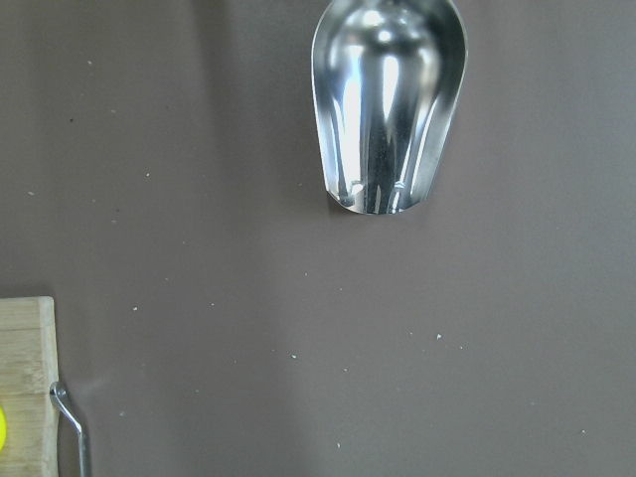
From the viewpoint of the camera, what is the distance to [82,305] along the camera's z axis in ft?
1.08

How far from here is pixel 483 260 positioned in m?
0.33

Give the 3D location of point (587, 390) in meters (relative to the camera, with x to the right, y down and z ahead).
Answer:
(0.189, 0.108, 0.323)

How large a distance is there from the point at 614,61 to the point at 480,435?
283mm

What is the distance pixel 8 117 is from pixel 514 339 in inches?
15.61

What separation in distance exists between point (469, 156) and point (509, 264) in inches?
3.22

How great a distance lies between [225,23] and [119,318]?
22.5 centimetres

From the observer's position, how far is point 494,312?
1.066 feet

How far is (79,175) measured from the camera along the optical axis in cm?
33.1

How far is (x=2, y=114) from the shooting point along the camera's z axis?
0.33 metres

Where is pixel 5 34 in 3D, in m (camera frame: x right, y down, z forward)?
(-0.229, -0.148, 0.333)

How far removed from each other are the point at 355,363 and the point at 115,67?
0.898ft

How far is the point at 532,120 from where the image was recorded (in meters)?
0.33

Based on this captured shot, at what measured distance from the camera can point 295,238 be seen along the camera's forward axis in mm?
328

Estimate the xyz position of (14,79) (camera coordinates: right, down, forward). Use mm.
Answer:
(-222, -114, 333)

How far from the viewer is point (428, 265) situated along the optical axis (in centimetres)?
32.6

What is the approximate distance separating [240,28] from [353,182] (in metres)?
0.14

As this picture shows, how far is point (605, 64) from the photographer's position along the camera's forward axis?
32.6 cm
